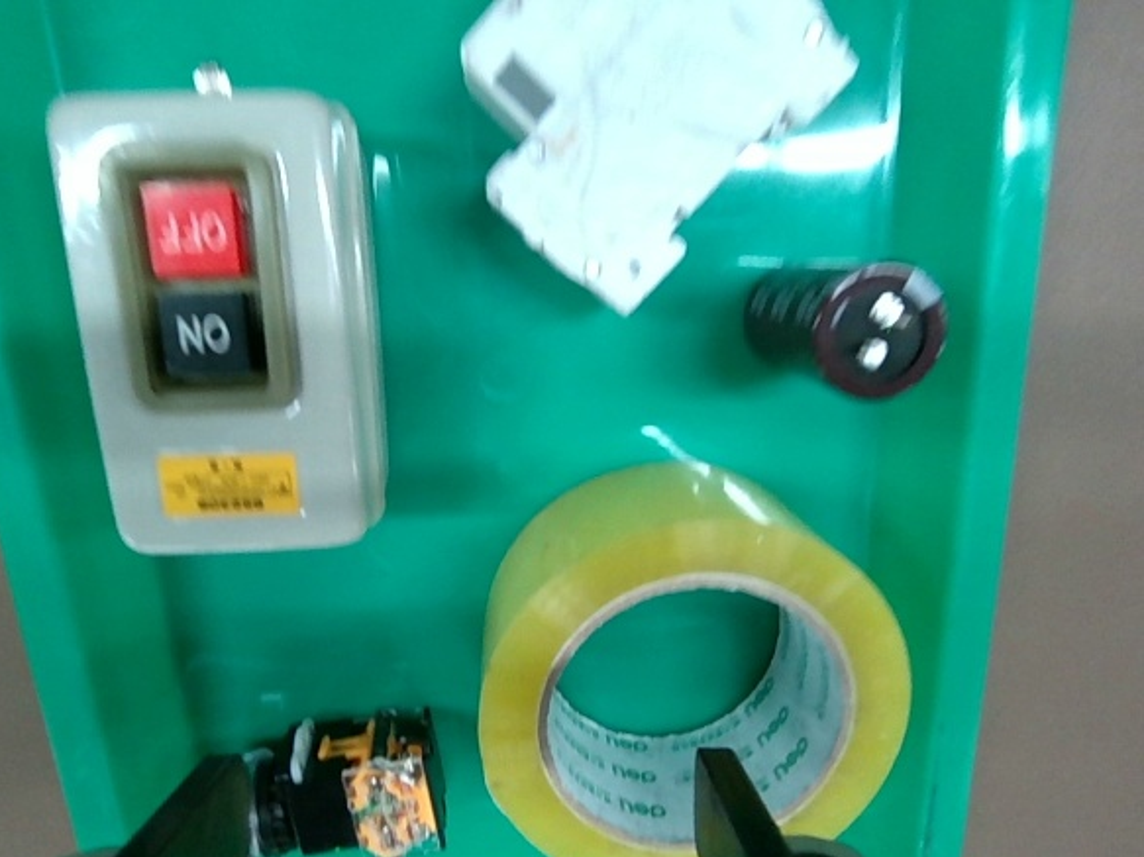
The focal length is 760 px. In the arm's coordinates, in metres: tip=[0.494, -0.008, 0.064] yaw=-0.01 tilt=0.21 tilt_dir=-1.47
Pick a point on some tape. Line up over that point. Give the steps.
Tape: at (556, 650)
Spot straight below the gripper: (478, 699)
Gap right in the image ≈ 0.020 m
Gap up in the image ≈ 0.013 m
Image right, in the arm's axes = (cos(yaw), sin(yaw)) = (cos(-0.01), sin(-0.01)) = (1.000, -0.010)
Image up, in the arm's axes = (-sin(yaw), cos(yaw)) = (0.010, 1.000)
Move = gap right · image right + gap up · image up = 0.020 · (1.000, -0.010) + 0.013 · (0.010, 1.000) = (0.020, 0.013) m
New position = tip + move = (0.494, -0.008) + (0.020, 0.013) = (0.514, 0.005) m
Length of the move = √(0.020² + 0.013²) = 0.024 m
Lined up before moving (within 0.02 m)? 0.024 ≥ 0.02, so no
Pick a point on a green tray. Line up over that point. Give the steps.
Green tray: at (479, 412)
Spot straight below the gripper: (478, 699)
Gap right in the image ≈ 0.001 m
Gap up in the image ≈ 0.063 m
Image right, in the arm's axes = (cos(yaw), sin(yaw)) = (cos(-0.01), sin(-0.01)) = (1.000, -0.010)
Image up, in the arm's axes = (-sin(yaw), cos(yaw)) = (0.010, 1.000)
Move = gap right · image right + gap up · image up = 0.001 · (1.000, -0.010) + 0.063 · (0.010, 1.000) = (0.002, 0.063) m
New position = tip + move = (0.494, -0.008) + (0.002, 0.063) = (0.496, 0.055) m
Length of the move = √(0.002² + 0.063²) = 0.063 m
Lined up before moving (within 0.02 m)? 0.063 ≥ 0.02, so no
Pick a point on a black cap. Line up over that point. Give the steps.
Black cap: at (860, 330)
Spot straight below the gripper: (478, 699)
Gap right in the image ≈ 0.086 m
Gap up in the image ≈ 0.089 m
Image right, in the arm's axes = (cos(yaw), sin(yaw)) = (cos(-0.01), sin(-0.01)) = (1.000, -0.010)
Image up, in the arm's axes = (-sin(yaw), cos(yaw)) = (0.010, 1.000)
Move = gap right · image right + gap up · image up = 0.086 · (1.000, -0.010) + 0.089 · (0.010, 1.000) = (0.087, 0.088) m
New position = tip + move = (0.494, -0.008) + (0.087, 0.088) = (0.581, 0.080) m
Length of the move = √(0.087² + 0.088²) = 0.124 m
Lined up before moving (within 0.02 m)? 0.124 ≥ 0.02, so no
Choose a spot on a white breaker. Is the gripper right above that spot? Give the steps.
White breaker: at (644, 128)
Spot straight below the gripper: (478, 699)
Gap right in the image ≈ 0.041 m
Gap up in the image ≈ 0.132 m
Image right, in the arm's axes = (cos(yaw), sin(yaw)) = (cos(-0.01), sin(-0.01)) = (1.000, -0.010)
Image up, in the arm's axes = (-sin(yaw), cos(yaw)) = (0.010, 1.000)
Move = gap right · image right + gap up · image up = 0.041 · (1.000, -0.010) + 0.132 · (0.010, 1.000) = (0.042, 0.132) m
New position = tip + move = (0.494, -0.008) + (0.042, 0.132) = (0.536, 0.124) m
Length of the move = √(0.042² + 0.132²) = 0.139 m
Lined up (within 0.02 m)? 0.139 ≥ 0.02, so no
